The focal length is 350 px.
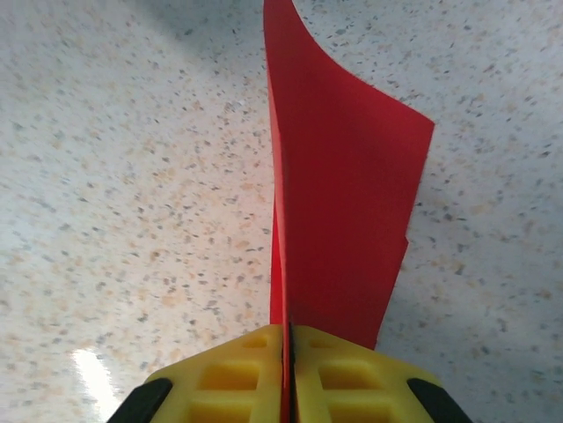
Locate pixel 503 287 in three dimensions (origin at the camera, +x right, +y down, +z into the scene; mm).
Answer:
(79, 26, 122)

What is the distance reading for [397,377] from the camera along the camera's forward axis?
0.063 meters

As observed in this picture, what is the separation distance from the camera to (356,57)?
0.172m

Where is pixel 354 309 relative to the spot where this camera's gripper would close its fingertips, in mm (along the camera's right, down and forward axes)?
(24, -1, 29)

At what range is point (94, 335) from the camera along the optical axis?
0.434ft

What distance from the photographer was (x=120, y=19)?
0.207 metres

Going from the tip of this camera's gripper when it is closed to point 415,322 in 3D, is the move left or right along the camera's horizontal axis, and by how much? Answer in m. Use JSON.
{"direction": "right", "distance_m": 0.045}

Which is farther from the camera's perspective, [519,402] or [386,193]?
[386,193]

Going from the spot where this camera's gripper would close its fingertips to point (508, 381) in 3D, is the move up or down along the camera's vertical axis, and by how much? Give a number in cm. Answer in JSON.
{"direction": "down", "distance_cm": 1.9}

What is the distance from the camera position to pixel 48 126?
7.04 inches

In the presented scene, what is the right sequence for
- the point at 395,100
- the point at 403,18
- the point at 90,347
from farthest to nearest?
1. the point at 403,18
2. the point at 395,100
3. the point at 90,347

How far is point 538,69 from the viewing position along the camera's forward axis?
6.16 inches

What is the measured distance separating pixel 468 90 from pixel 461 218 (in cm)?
6.5

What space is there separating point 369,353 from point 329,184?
7.3 centimetres

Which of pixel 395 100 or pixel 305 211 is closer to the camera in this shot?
pixel 305 211

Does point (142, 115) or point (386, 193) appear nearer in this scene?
point (386, 193)

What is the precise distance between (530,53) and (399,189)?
0.098 metres

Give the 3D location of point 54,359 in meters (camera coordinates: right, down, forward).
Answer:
(-0.087, 0.055, 0.130)

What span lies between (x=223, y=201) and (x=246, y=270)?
3.3 cm

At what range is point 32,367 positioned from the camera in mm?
130

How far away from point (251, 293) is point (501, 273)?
0.092 m

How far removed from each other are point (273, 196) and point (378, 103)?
2.54 inches

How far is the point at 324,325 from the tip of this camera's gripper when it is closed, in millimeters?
28

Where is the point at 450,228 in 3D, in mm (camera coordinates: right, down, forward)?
(65, 5, 132)

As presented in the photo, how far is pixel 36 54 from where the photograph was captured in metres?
0.204

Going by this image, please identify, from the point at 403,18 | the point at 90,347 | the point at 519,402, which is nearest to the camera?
the point at 519,402

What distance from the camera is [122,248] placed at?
5.74 inches
